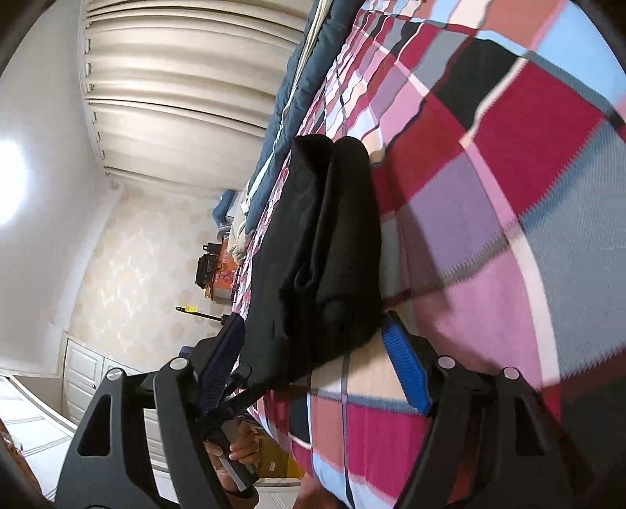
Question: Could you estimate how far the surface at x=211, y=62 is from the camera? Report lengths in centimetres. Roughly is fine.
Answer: about 108 centimetres

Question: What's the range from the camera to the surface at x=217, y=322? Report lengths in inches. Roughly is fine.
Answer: about 82 inches

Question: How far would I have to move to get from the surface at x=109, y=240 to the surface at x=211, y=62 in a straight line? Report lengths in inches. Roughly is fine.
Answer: about 82 inches

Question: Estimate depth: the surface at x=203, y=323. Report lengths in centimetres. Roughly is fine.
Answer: about 203 centimetres

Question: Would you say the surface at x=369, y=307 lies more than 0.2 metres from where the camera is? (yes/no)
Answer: no

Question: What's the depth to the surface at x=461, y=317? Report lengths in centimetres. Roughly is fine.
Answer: about 8 centimetres

